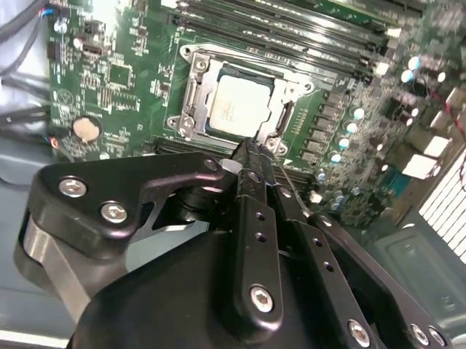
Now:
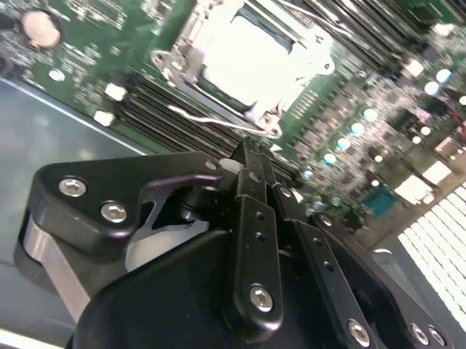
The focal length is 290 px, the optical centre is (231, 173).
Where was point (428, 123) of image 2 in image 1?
[417, 103]
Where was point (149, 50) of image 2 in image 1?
[165, 119]
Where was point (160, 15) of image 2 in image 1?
[165, 92]
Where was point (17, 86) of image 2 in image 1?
hidden
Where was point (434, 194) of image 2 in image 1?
[439, 165]
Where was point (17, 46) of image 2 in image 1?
[73, 145]
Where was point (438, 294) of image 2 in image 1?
[461, 256]
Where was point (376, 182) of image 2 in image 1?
[385, 167]
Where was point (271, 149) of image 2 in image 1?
[284, 164]
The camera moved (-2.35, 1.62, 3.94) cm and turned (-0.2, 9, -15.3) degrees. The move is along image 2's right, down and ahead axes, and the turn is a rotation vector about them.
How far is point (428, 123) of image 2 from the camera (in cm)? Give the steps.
Same point in image 1: (417, 103)
Lens distortion: small
With the camera's turn undone = (417, 103) rotated by (0.2, -9, 15.3) degrees = (369, 149)
Shift in x = 369 - 428 = -59 px
Pixels from centre = 369 - 231 = 138 px
Depth = (focal length * move right - pixels from centre * move ahead) / shift = (290 * (-2.35) - 138 * 3.94) / (-59) = (-681.5 - 543.72) / (-59) = -1225.22 / (-59) = 20.8 cm
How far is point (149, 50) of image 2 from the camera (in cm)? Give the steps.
Same point in image 1: (165, 119)
Lens distortion: small
With the camera's turn undone = (165, 119) rotated by (0.2, -9, 15.3) degrees = (133, 93)
Shift in y = 93 - 50 = 43 px
Pixels from centre = 93 - 173 = -80 px
Depth = (focal length * move down - pixels from centre * move ahead) / shift = (290 * 1.62 - (-80) * 3.94) / 43 = (469.8 - (-315.2)) / 43 = 785 / 43 = 18.3 cm
